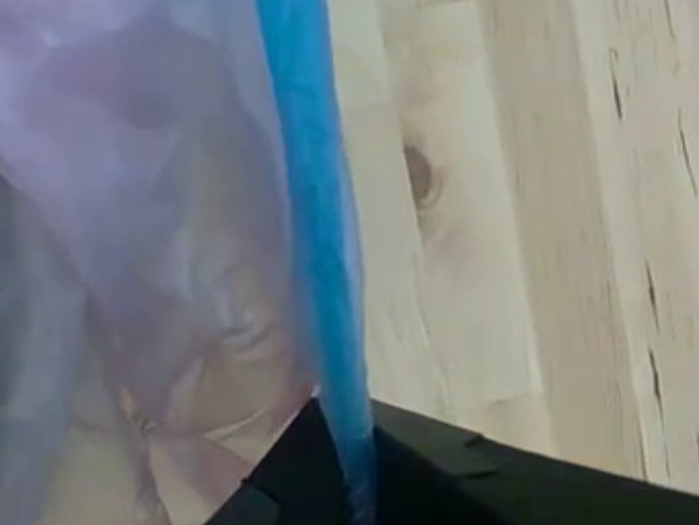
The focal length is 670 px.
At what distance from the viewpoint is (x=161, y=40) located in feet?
0.89

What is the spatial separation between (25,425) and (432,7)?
252 mm

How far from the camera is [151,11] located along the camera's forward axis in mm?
269

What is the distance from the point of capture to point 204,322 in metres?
0.27

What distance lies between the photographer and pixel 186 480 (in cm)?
27.8

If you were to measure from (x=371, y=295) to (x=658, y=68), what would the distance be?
0.17m

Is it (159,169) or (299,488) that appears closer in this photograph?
(299,488)

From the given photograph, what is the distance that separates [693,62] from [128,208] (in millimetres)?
264

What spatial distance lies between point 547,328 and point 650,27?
144 mm

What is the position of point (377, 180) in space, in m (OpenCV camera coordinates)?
(0.011, -0.036, 0.305)

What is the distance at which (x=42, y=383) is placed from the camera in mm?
263

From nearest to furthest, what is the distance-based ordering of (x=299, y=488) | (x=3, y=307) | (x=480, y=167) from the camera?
(x=299, y=488), (x=3, y=307), (x=480, y=167)

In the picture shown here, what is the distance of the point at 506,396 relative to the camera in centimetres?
32.1

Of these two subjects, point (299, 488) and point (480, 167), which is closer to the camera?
point (299, 488)

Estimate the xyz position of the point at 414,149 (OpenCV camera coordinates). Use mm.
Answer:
(28, -50, 307)

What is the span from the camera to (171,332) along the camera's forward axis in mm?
269

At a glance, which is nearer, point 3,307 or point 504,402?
point 3,307

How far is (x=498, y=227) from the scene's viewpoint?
316 millimetres

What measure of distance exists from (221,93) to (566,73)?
0.515 feet

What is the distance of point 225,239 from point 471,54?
13.8 centimetres

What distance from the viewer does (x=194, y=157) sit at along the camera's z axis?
27.3 centimetres

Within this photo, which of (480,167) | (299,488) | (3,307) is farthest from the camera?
(480,167)

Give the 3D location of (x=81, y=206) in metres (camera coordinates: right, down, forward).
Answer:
(-0.109, -0.023, 0.261)
